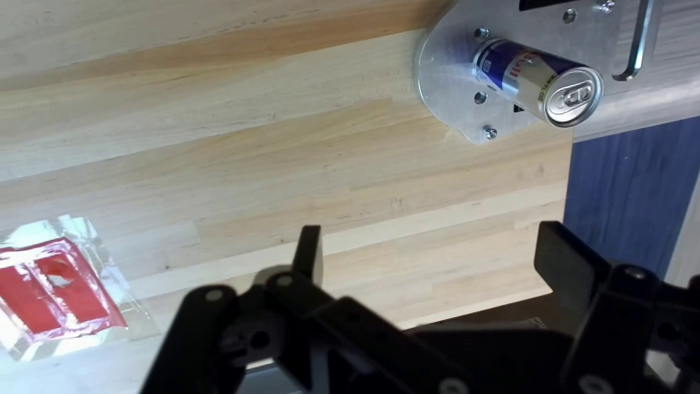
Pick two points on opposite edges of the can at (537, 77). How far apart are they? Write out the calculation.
Real size ≈ 5.2 cm
Endpoints: (527, 109), (546, 53)
Apparent size = √((546 − 527)² + (109 − 53)²) = 59 px
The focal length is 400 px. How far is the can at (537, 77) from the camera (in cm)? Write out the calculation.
Distance = focal length × real size / apparent size = 400 × 5.2 / 59 = 35.3 cm
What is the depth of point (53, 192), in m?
0.443
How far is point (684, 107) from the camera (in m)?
1.326
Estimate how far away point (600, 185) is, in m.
1.391
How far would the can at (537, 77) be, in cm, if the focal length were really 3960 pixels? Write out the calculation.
Distance = focal length × real size / apparent size = 3960 × 5.2 / 59 = 349.0 cm
